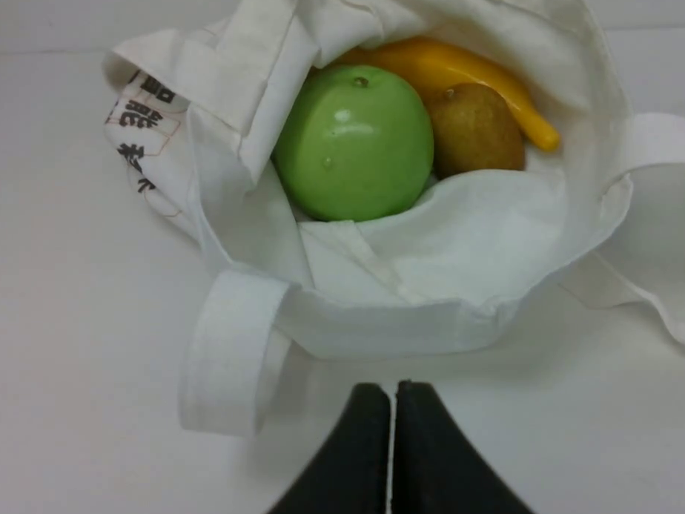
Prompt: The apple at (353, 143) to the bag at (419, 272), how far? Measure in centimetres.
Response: Around 6.9 centimetres, point to point.

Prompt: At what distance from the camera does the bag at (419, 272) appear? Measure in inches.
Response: Estimated at 12.7 inches.

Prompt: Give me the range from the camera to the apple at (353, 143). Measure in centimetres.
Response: About 30.7 centimetres from the camera.

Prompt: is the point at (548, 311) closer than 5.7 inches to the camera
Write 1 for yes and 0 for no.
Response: 0

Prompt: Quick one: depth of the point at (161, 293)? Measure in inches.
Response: Around 13.5 inches.

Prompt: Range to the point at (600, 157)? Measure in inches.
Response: Around 11.9 inches.

